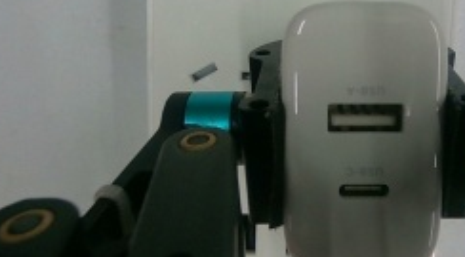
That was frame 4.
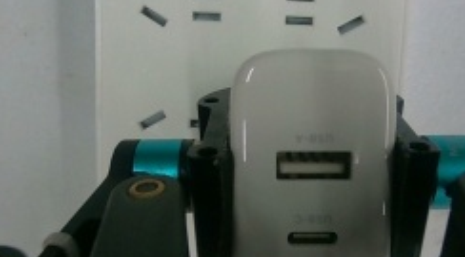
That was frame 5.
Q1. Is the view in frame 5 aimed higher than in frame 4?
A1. yes

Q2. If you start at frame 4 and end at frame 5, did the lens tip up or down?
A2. up

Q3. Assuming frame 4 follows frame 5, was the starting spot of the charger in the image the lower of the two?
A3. yes

